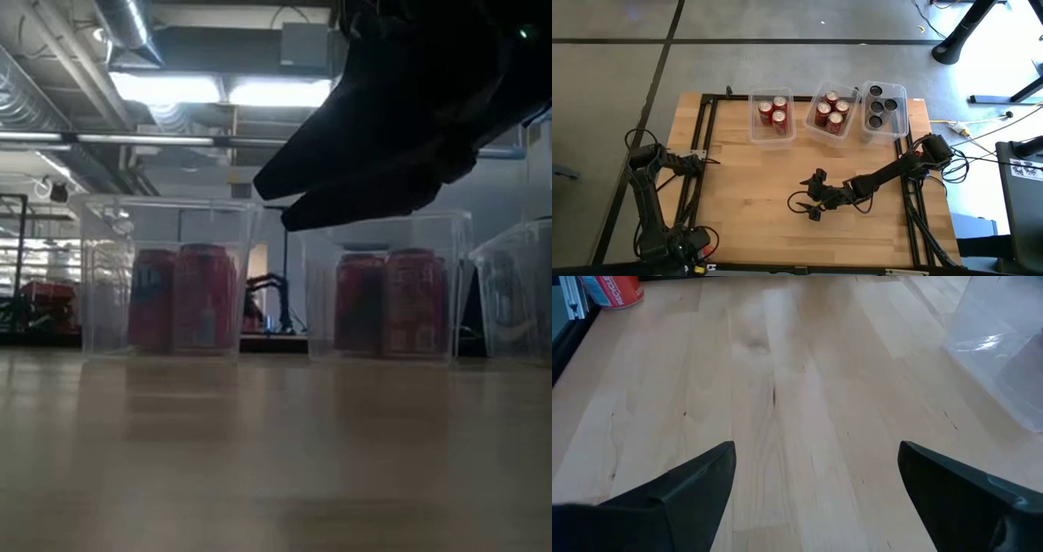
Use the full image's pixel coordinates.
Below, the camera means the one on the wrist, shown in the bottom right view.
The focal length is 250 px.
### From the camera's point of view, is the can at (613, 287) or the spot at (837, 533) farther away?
can at (613, 287)

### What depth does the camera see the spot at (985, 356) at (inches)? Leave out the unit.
10.3

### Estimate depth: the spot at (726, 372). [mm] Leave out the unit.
278

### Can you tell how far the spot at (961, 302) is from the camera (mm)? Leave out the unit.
269

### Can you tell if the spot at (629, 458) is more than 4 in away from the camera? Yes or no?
yes

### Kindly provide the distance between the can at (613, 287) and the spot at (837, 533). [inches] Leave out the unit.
15.8

